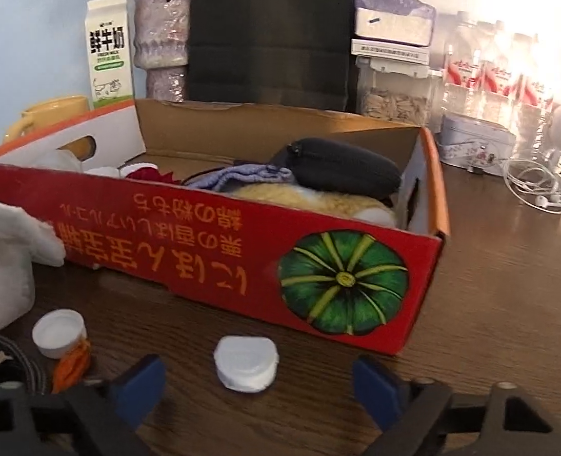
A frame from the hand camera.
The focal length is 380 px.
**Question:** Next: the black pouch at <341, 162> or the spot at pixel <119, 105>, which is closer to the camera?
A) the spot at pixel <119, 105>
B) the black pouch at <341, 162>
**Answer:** B)

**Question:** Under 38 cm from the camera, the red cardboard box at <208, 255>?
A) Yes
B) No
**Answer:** A)

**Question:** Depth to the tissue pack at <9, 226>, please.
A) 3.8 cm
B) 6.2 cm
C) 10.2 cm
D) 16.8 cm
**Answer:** D)

